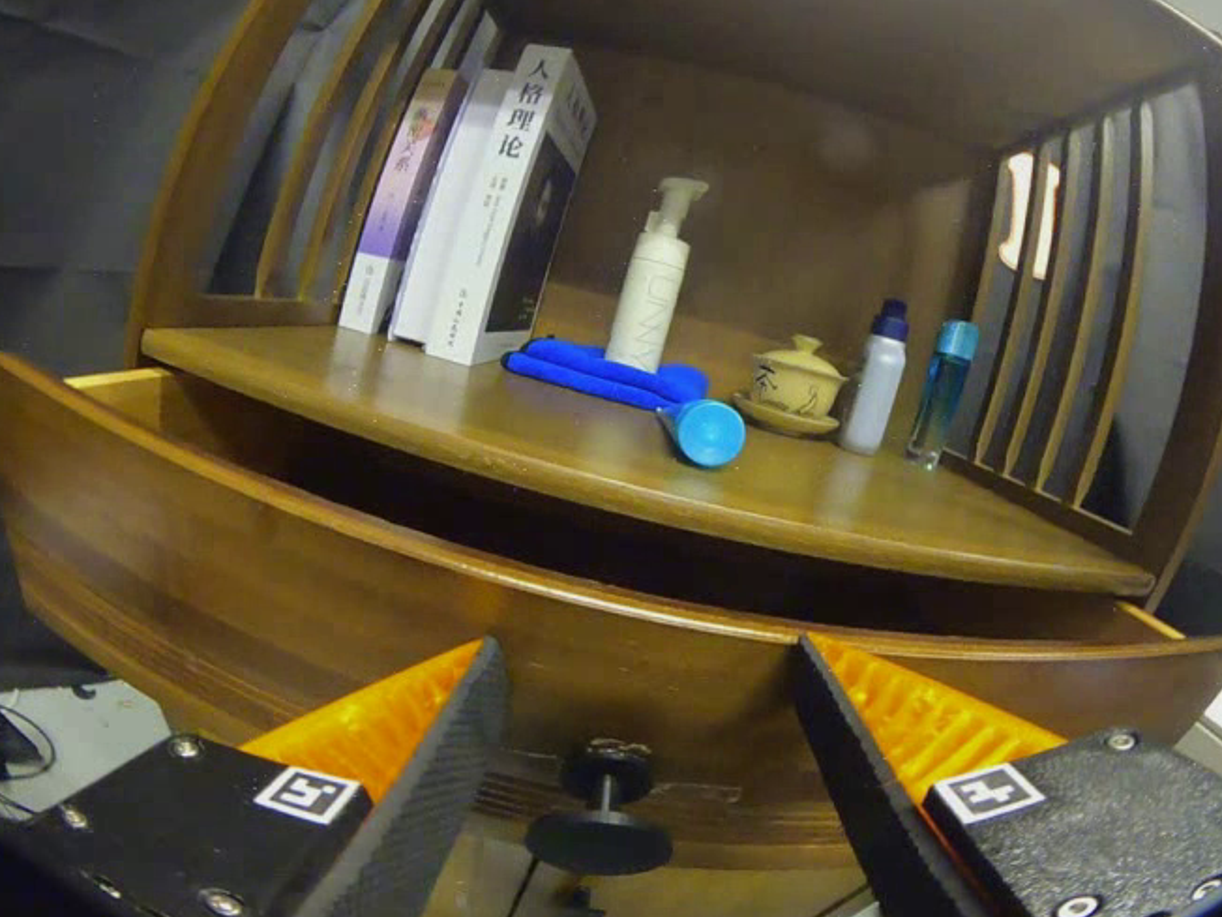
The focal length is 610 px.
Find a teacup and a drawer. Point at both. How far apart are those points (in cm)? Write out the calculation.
Teacup: pixel (793, 387), depth ≈ 45.6 cm
Drawer: pixel (313, 593), depth ≈ 14.3 cm
Gap across the image ≈ 21.2 cm
Depth gap = 45.6 - 14.3 = 31.3 cm
Total distance = sqrt(gap across the image^2 + depth gap^2) = sqrt(21.2^2 + 31.3^2) = 37.8 cm
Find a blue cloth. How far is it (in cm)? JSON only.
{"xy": [602, 372], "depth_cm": 42.4}
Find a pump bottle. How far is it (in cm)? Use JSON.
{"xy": [655, 278], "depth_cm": 46.0}
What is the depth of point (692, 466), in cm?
28.8
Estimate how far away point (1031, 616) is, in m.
0.271
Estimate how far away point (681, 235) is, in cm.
55.9
